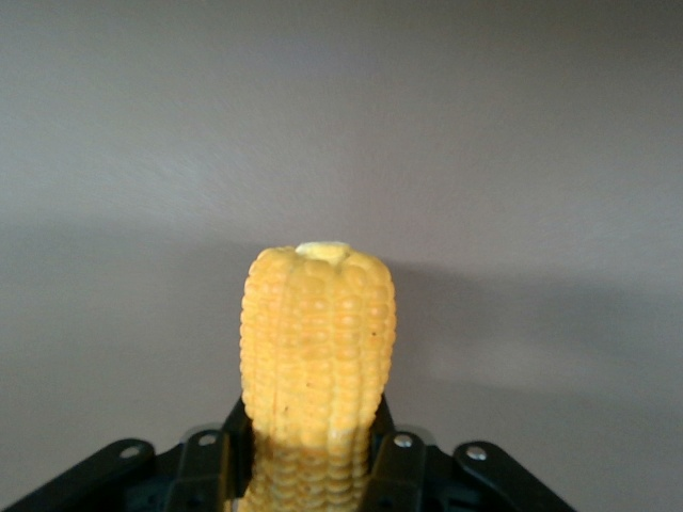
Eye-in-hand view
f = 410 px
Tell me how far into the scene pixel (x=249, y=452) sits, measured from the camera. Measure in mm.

131

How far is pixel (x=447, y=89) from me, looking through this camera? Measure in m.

0.19

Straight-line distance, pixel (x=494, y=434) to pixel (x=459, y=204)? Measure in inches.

4

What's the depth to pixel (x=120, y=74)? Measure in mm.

208

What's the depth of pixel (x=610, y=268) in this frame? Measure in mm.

192

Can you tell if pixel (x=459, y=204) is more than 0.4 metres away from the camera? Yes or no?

no

